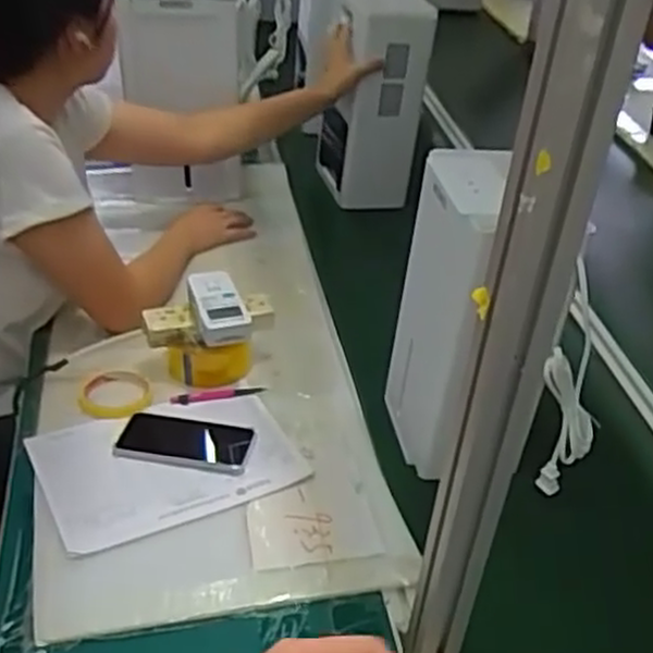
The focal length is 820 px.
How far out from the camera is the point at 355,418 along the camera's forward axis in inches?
43.35

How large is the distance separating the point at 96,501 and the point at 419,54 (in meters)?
0.96

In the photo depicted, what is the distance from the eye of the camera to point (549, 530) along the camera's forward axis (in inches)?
37.20

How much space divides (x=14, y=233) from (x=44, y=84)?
0.23 metres

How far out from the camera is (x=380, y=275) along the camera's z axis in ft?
4.82

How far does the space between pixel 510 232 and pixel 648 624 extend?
568mm

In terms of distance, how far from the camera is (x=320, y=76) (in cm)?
153.1

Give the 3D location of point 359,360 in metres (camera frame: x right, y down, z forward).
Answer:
(0.059, 0.061, 1.431)

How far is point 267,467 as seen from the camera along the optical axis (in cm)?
99.4

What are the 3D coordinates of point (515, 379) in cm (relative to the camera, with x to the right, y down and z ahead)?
(13.2, 3.7, 56.9)

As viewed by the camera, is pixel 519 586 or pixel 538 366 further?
pixel 519 586

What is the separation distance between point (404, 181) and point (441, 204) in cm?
72.8

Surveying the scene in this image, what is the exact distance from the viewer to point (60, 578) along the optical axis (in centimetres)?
85.1

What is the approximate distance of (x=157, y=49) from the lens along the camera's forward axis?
4.823 feet

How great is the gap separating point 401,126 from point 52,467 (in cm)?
91.4

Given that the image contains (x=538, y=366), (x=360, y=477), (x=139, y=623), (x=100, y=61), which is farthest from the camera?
(x=100, y=61)

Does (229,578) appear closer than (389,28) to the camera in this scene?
Yes

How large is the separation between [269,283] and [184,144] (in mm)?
281

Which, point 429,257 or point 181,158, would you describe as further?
point 181,158

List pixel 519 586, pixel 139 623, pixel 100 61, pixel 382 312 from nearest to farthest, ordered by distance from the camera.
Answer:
1. pixel 139 623
2. pixel 519 586
3. pixel 100 61
4. pixel 382 312

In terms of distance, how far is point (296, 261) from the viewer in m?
1.41

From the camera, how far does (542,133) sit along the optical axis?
45.1 cm

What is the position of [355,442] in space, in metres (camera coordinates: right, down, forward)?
(0.038, 0.151, 1.058)
